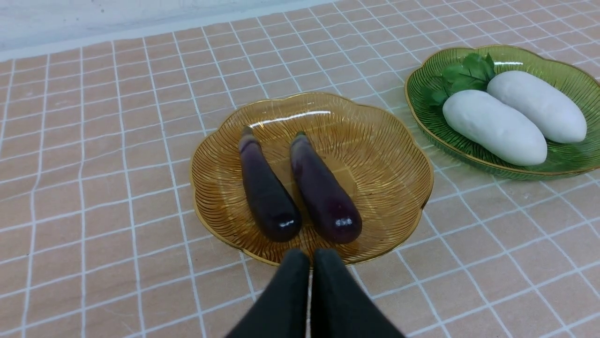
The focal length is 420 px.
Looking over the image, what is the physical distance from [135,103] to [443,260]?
43.2 cm

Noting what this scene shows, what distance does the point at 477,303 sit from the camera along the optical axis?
0.375 meters

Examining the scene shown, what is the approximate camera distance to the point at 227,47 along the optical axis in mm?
668

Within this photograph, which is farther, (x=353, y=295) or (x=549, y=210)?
(x=549, y=210)

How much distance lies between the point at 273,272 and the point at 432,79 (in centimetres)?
34.2

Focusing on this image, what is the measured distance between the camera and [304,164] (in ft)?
1.432

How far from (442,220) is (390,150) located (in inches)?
3.82

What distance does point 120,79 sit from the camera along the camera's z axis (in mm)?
609

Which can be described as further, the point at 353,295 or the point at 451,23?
the point at 451,23

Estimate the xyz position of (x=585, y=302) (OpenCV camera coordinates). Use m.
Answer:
(0.252, 0.113, 0.376)

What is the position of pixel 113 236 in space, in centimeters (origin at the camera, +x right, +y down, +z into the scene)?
(-18.9, 6.3, 42.6)

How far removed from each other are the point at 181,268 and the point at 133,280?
0.043m

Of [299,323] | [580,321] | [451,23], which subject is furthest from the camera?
[451,23]

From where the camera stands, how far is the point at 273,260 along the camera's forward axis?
39.1 cm

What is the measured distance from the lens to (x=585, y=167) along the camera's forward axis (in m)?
0.457

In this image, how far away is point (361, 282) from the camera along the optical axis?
387 mm

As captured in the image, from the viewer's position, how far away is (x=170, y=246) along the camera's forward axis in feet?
1.364

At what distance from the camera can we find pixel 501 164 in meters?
0.488

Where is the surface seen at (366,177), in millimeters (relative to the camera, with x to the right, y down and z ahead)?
(72, 3, 473)

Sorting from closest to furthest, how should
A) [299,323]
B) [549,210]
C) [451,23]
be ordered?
[299,323] < [549,210] < [451,23]

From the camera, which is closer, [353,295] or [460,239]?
[353,295]

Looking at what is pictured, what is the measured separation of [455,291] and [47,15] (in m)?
0.694

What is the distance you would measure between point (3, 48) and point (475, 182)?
0.719m
